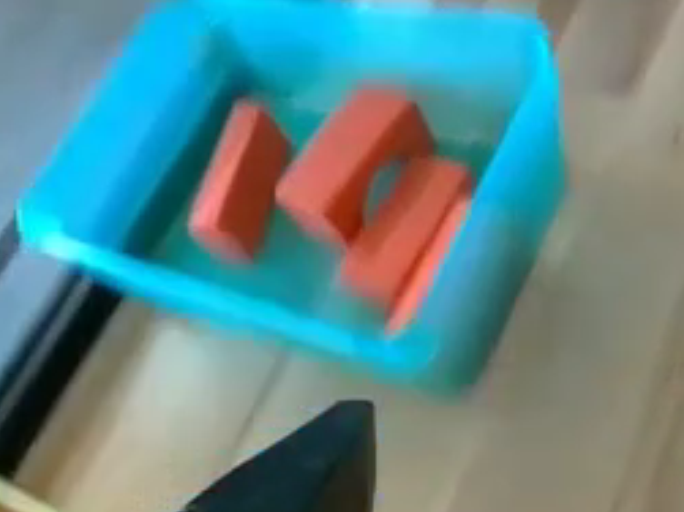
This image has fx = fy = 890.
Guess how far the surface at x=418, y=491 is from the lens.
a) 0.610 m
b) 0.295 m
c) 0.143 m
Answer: b
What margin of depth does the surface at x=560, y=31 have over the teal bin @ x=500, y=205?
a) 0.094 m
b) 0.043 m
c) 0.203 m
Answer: a
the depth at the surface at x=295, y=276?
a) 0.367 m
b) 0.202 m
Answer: a
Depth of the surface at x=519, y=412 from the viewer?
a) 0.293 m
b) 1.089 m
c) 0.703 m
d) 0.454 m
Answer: a
